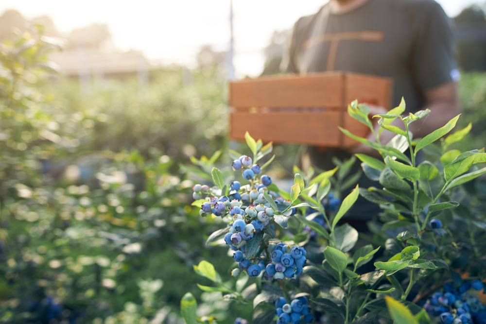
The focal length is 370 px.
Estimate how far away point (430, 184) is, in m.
0.340
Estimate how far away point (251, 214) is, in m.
0.309
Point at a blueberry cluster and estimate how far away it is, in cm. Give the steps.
Location: (285, 261)
Edges: (265, 274), (304, 249)
Size in the image = √((304 - 265)² + (274 - 249)²) = 46 px
True size ≈ 4.1 cm
Depth = focal length · true size / size in the image = 370 · 4.1 / 46 = 33.0 cm
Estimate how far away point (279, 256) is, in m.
0.324
